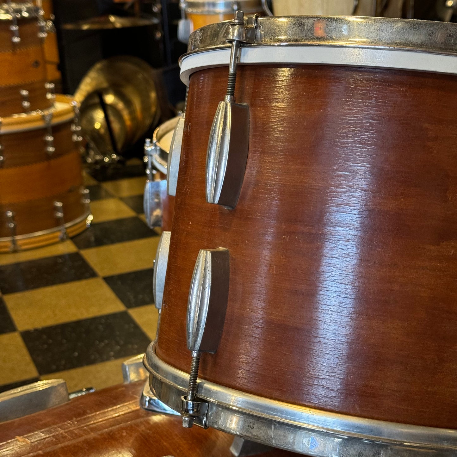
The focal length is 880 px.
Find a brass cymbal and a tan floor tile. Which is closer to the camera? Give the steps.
Brass cymbal: pixel (118, 101), depth ~ 338.5 cm
Tan floor tile: pixel (61, 303), depth ~ 226.8 cm
Compare the depths: 226.8 < 338.5
Answer: tan floor tile
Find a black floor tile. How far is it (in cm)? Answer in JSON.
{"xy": [85, 342], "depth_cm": 207.6}
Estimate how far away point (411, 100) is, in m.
1.07
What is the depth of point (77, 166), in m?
2.79
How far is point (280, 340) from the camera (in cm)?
110.3
